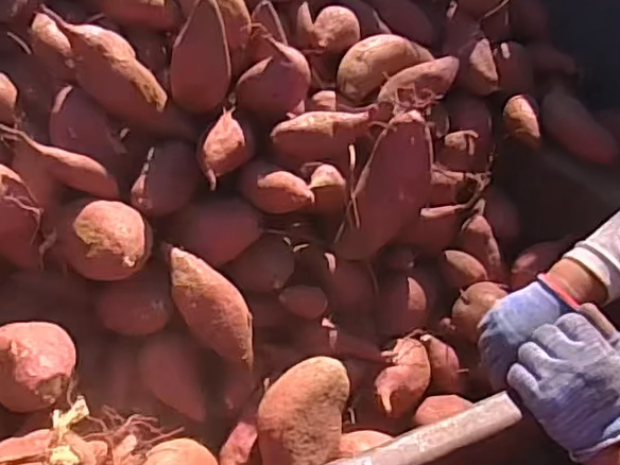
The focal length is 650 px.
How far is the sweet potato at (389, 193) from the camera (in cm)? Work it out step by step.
Endpoints: (419, 112), (356, 259)
Actual size ≈ 19.6 cm
Size in pixels = √((419 − 356)² + (259 − 112)²) = 160 px
Distance from the camera = focal length × actual size / size in pixels = 650 × 19.6 / 160 = 79.6 cm
